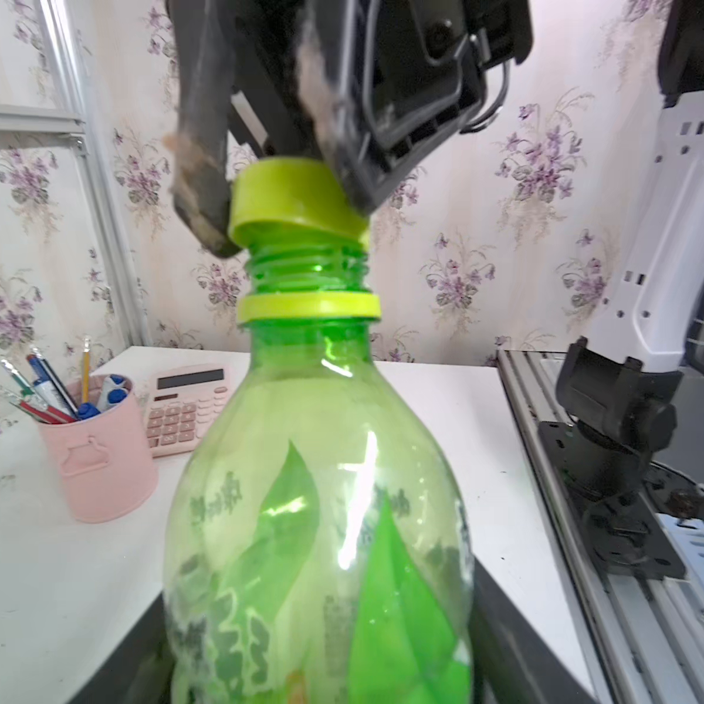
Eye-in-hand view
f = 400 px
How far in front of the tool tip does the pink pen cup sit along the approach axis, ignoring sideways offset? Report lengths in inches. A rough figure will do. Tell me briefly.
About 9 in, forward only.

Looking at the image, does the pink pen cup sit to the right of the end effector? Answer yes or no.
No.

